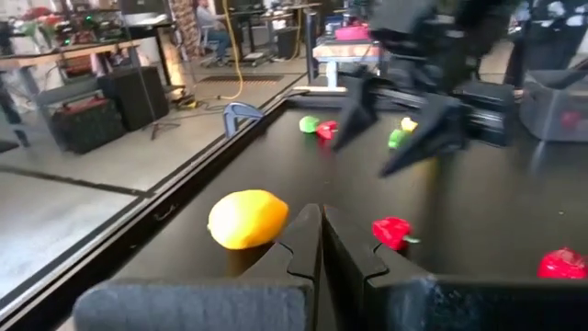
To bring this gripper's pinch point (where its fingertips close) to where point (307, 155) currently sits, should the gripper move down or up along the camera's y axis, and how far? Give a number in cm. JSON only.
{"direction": "up", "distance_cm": 3.9}

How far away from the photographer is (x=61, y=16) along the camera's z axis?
9.687ft

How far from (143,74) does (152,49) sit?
103.3 cm

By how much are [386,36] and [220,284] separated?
26.4 centimetres

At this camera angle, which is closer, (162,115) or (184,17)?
(162,115)

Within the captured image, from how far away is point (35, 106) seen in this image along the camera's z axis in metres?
2.610

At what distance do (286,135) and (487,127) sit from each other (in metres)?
0.380

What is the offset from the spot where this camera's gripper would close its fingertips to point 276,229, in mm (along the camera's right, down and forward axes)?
(-30, 43, 194)

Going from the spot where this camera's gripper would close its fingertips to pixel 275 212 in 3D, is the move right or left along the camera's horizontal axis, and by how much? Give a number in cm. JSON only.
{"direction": "left", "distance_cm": 3.1}

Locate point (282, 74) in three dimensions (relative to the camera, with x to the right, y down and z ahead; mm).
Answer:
(-200, -1387, 4431)

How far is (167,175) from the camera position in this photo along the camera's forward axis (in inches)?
87.68

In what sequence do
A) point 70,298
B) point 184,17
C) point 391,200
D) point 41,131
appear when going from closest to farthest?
point 70,298, point 391,200, point 41,131, point 184,17

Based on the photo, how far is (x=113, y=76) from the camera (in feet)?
9.652

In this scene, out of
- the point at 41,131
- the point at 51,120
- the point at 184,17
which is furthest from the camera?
the point at 184,17

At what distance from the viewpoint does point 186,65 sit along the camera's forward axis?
14.563 ft

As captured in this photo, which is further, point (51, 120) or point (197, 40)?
point (197, 40)

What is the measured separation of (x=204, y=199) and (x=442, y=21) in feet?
1.087

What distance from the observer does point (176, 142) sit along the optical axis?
2.762 m

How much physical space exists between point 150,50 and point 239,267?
14.506ft

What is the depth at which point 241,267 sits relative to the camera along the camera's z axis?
11.38 inches

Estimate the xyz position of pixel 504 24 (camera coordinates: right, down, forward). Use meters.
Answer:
(0.200, -0.137, 0.281)

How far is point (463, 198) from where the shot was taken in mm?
355

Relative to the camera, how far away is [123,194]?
203.6 cm

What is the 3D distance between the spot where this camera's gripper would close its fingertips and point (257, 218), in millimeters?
186

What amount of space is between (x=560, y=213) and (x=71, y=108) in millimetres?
3382

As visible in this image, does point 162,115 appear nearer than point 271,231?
No

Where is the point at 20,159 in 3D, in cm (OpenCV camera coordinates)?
(-253.5, -8.0, 271.3)
